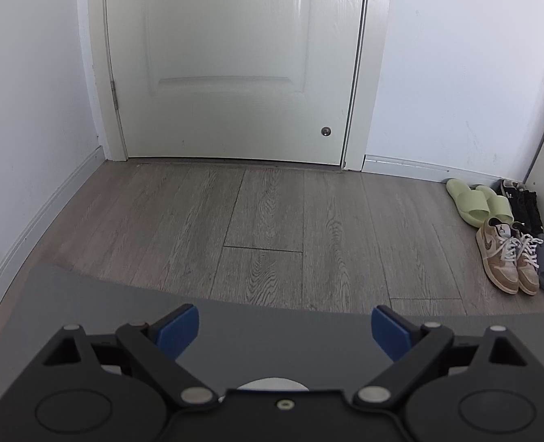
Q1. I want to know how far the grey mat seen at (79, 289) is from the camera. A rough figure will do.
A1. approx. 598 mm

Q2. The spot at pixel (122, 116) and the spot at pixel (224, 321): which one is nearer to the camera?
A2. the spot at pixel (224, 321)

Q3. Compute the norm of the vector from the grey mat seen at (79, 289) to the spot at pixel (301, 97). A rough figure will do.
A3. approx. 807 mm

